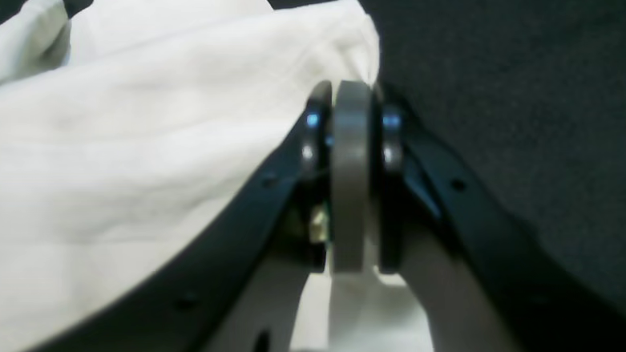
Of point (570, 172) and point (408, 180), nearest the camera position is point (408, 180).
The direct distance between point (570, 172) and point (486, 80) works out to 5 cm.
The distance between the camera and point (486, 80) comes out to 19 cm.
Looking through the camera, point (509, 16) is about 19 cm away.
Ranking point (356, 122) and point (596, 290) by depth, the farther comes out as point (596, 290).
The distance between the camera and point (458, 174) comes out to 8 cm.
A string stretched from point (509, 16) to point (356, 122) would measure 14 cm.
